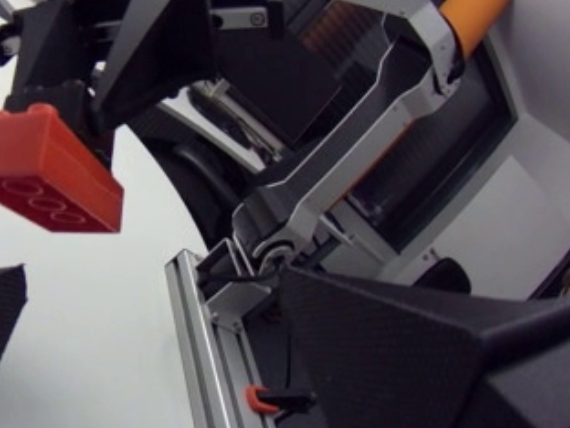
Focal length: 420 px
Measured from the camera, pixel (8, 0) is 0.762 m away.
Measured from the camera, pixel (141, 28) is 0.138 m away.
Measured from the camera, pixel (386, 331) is 0.073 m away.
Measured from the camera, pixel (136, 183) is 0.631 m away.
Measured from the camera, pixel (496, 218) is 3.083 m away.
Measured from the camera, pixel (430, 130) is 3.499 m away.
